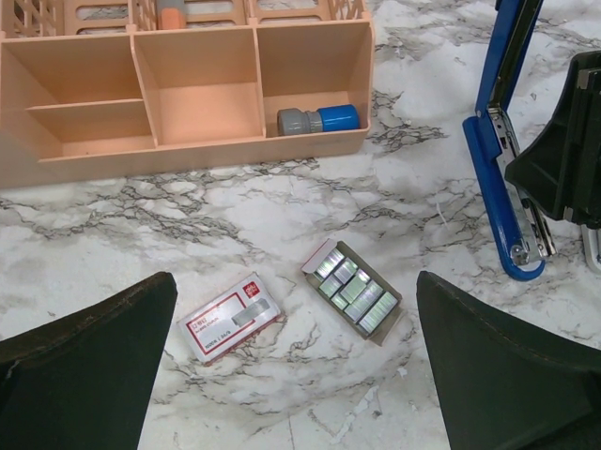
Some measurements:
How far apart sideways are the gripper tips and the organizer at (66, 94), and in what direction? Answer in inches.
left: 7.2
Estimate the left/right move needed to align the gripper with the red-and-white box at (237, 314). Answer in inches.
left: 1.9
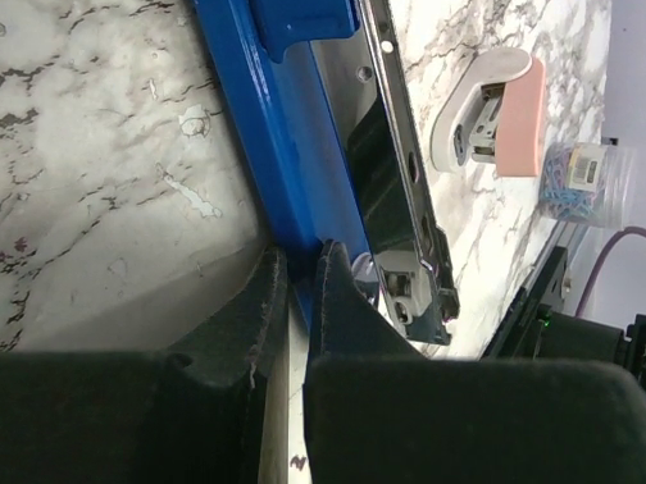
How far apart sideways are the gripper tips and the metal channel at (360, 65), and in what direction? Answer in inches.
right: 0.5
